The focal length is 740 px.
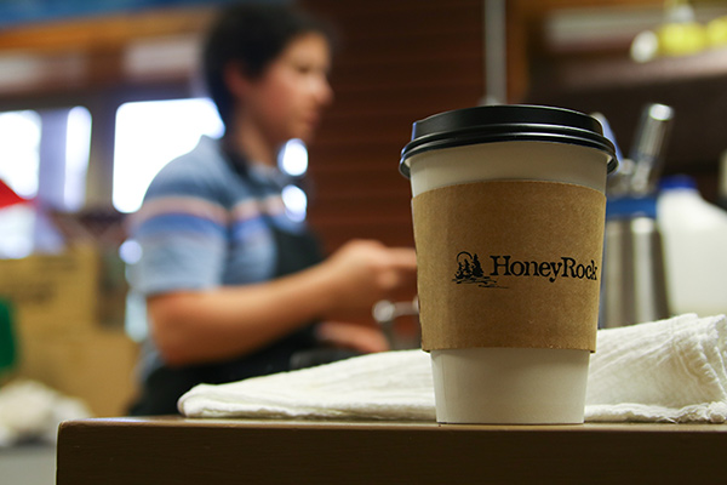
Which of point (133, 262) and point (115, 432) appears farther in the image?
point (133, 262)

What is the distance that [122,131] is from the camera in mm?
3693

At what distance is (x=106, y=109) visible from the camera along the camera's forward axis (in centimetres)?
372

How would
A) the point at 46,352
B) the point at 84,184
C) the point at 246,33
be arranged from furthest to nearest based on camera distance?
the point at 84,184
the point at 46,352
the point at 246,33

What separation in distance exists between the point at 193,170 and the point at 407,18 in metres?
1.76

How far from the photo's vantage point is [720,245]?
0.84 metres

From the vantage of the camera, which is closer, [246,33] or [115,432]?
[115,432]

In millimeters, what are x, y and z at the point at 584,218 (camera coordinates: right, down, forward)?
(121, -13, 407)

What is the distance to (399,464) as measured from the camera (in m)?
0.34

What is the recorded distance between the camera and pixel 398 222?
266cm

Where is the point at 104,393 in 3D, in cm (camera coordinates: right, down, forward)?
(-86, 50, 248)

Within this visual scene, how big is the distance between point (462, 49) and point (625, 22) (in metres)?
0.87

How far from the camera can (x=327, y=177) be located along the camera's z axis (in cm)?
278

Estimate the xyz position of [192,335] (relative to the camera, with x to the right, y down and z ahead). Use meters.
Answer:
(-0.29, 0.16, 1.25)

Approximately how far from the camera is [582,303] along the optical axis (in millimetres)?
403

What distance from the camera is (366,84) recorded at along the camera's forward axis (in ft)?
9.23

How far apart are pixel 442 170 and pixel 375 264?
892mm

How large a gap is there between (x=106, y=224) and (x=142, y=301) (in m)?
0.47

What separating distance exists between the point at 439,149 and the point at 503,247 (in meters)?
0.07

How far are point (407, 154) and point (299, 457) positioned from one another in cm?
18

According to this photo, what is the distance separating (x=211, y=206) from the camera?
1.29 meters

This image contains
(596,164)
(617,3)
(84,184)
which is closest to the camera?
(596,164)

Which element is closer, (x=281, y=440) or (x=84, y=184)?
(x=281, y=440)
